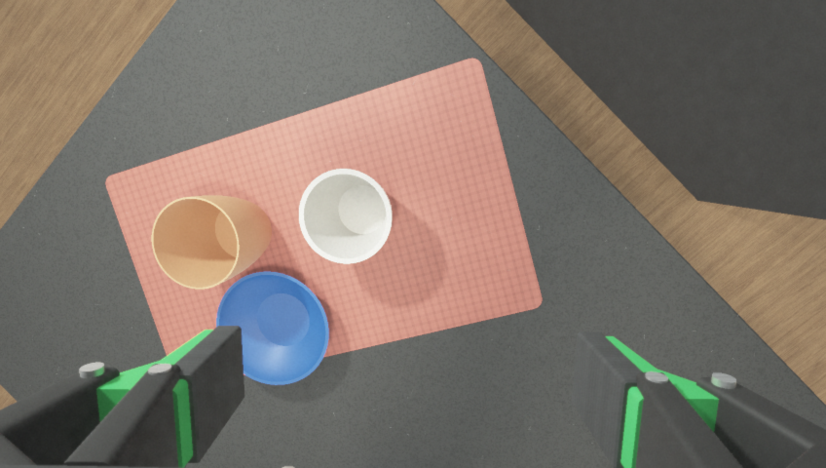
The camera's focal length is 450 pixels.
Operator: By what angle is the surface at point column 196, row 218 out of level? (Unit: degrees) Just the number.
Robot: 82
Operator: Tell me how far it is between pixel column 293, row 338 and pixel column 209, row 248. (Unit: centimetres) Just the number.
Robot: 14.3
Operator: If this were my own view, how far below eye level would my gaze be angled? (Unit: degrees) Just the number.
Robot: 79
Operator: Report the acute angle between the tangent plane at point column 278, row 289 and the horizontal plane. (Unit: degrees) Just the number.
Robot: 37
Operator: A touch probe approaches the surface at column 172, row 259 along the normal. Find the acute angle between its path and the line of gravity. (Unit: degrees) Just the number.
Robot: 89
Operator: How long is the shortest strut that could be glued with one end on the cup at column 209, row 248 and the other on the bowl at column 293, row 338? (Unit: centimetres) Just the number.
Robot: 0.8
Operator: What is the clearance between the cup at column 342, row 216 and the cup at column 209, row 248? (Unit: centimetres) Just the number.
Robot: 5.5
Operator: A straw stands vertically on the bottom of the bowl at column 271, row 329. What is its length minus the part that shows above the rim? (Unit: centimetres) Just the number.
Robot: 3.1
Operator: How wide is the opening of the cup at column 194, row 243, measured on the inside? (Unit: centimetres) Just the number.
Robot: 8.7
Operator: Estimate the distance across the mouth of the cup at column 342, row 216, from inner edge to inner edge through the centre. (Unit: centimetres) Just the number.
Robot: 8.2
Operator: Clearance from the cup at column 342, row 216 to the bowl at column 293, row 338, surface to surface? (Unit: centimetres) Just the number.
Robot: 5.9
